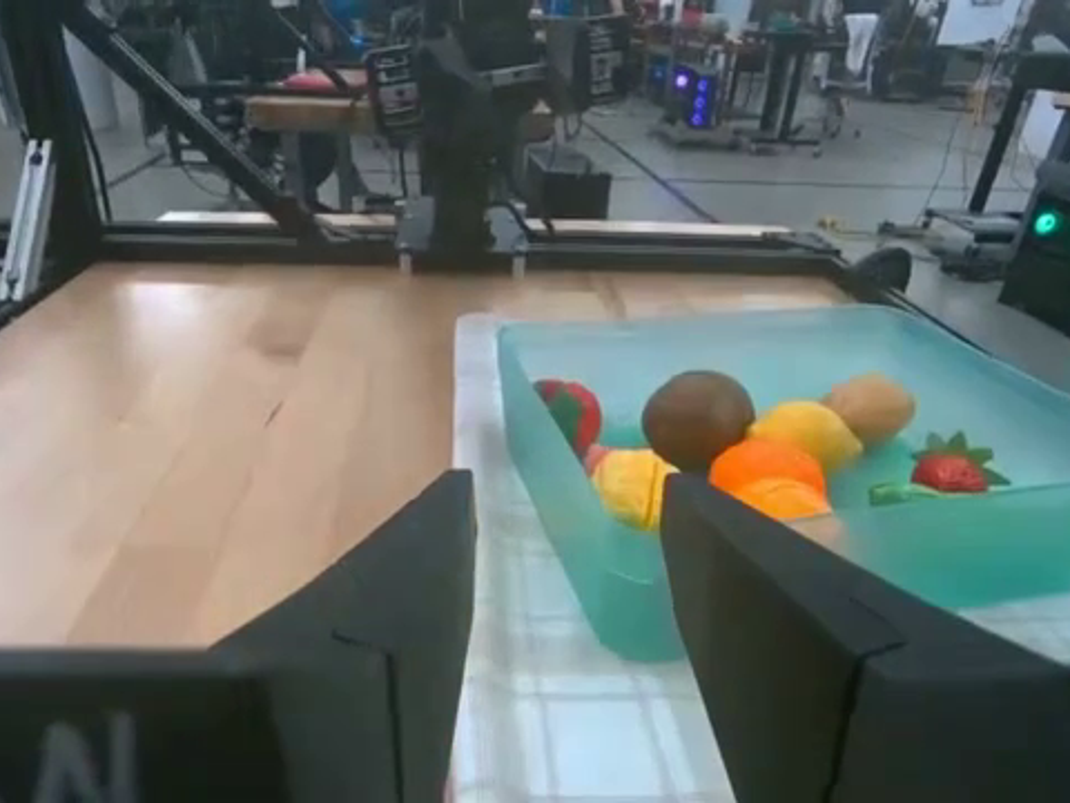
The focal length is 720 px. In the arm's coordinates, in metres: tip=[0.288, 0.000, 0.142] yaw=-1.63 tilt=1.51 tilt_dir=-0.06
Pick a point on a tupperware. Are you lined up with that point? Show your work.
Tupperware: pixel (939, 560)
Where the gripper would land if it went straight down: below the image
Error right in the image ≈ 0.167 m
Error up in the image ≈ 0.135 m
Image right, in the arm's axes = (cos(yaw), sin(yaw)) = (cos(-1.63), sin(-1.63)) = (-0.059, -0.998)
Image up, in the arm's axes = (-sin(yaw), cos(yaw)) = (0.998, -0.059)
Move = error right · image right + error up · image up = 0.167 · (-0.059, -0.998) + 0.135 · (0.998, -0.059) = (0.125, -0.175) m
Target = tip + move = (0.288, 0.000) + (0.125, -0.175) = (0.413, -0.175) m
Distance to move = √(0.125² + (-0.175)²) = 0.215 m
Lined up (within 0.02 m)? 0.215 ≥ 0.02, so no
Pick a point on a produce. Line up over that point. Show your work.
Produce: pixel (738, 449)
Where the gripper would land if it went straight down: below the image
Error right in the image ≈ 0.112 m
Error up in the image ≈ 0.214 m
Image right, in the arm's axes = (cos(yaw), sin(yaw)) = (cos(-1.63), sin(-1.63)) = (-0.059, -0.998)
Image up, in the arm's axes = (-sin(yaw), cos(yaw)) = (0.998, -0.059)
Move = error right · image right + error up · image up = 0.112 · (-0.059, -0.998) + 0.214 · (0.998, -0.059) = (0.207, -0.124) m
Target = tip + move = (0.288, 0.000) + (0.207, -0.124) = (0.495, -0.124) m
Distance to move = √(0.207² + (-0.124)²) = 0.241 m
Already lined up (within 0.02 m)? 0.241 ≥ 0.02, so no
